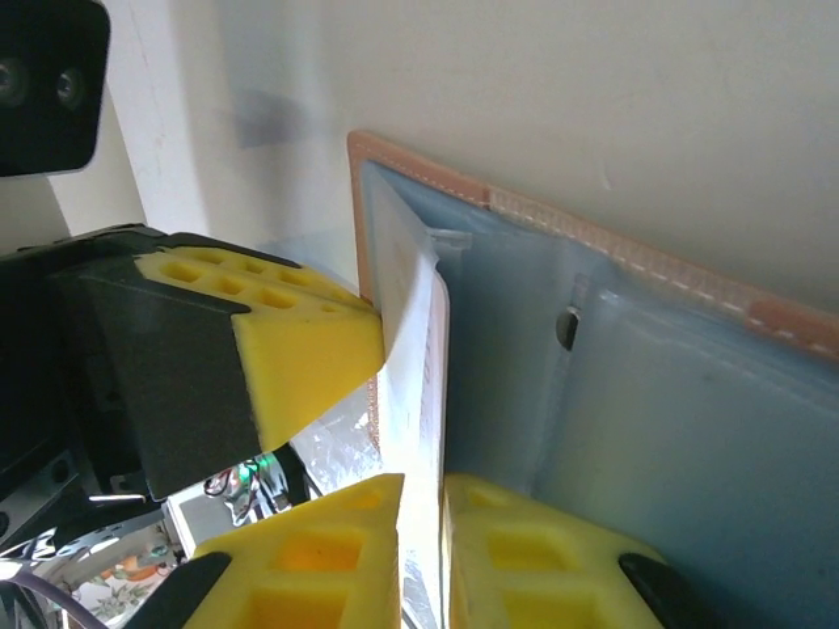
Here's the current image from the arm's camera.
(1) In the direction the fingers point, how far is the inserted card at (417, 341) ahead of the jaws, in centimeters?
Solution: 2.5 cm
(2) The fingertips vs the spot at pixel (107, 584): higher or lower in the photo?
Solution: higher
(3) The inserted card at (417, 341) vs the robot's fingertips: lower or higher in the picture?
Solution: higher
